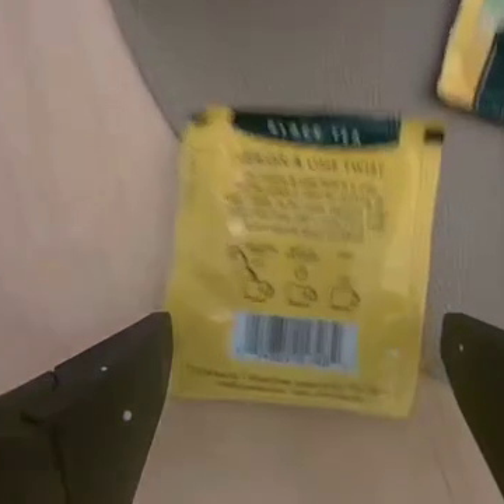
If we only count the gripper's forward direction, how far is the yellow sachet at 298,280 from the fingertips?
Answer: 0.008 m
